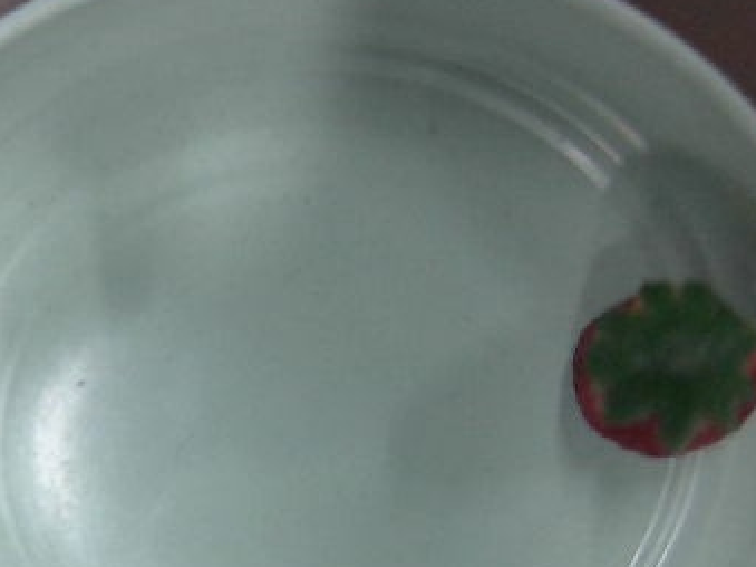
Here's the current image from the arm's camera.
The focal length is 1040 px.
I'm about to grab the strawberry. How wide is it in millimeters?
~31 millimetres.
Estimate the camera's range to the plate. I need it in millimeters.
~200 millimetres.
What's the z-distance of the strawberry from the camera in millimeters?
~179 millimetres.
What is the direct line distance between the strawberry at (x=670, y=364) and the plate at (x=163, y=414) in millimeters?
~91 millimetres.
